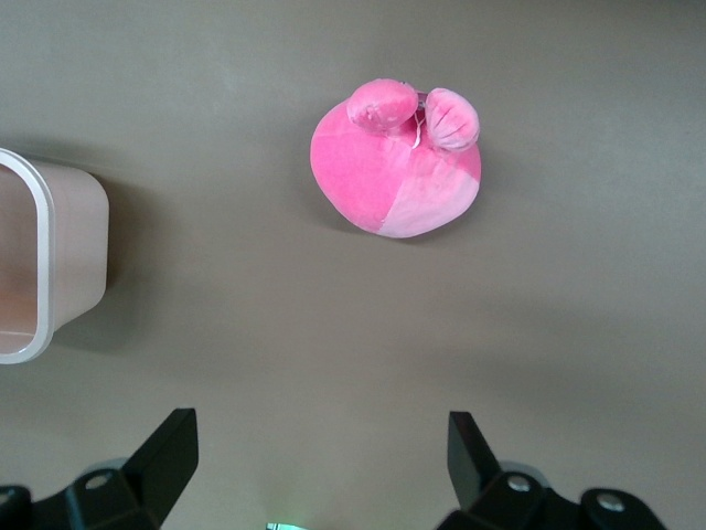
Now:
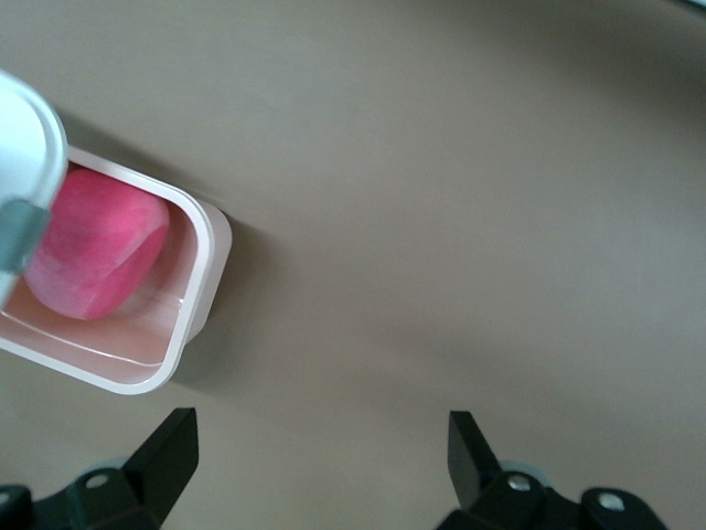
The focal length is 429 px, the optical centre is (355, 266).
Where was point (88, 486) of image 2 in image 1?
on the gripper
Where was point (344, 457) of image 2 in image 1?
[273, 397]
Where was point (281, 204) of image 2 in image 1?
[148, 157]
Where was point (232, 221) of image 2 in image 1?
[106, 184]
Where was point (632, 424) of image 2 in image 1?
[550, 308]
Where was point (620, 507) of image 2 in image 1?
on the gripper
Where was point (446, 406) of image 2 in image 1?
[358, 327]
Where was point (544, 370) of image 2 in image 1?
[447, 270]
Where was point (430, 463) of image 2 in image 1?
[357, 387]
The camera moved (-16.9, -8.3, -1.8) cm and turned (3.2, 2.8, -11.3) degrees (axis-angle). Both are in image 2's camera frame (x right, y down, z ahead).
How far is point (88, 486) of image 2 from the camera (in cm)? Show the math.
Same point in image 1: it moves with the camera, so can't triangulate
Estimated depth ~ 10.4 cm
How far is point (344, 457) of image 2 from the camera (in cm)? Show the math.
Same point in image 1: (273, 397)
Lens distortion: small
Corrected for the turn = (273, 397) rotated by (-3.2, -2.8, 11.3) degrees = (222, 404)
Parallax in x = 222 - 344 = -122 px
Pixels from centre = 222 - 355 = -133 px
Depth = (focal length * move right - pixels from centre * move ahead) / parallax = (429 * (-16.9) - (-133) * (-1.8)) / (-122) = (-7250.1 - 239.4) / (-122) = -7489.5 / (-122) = 61.4 cm
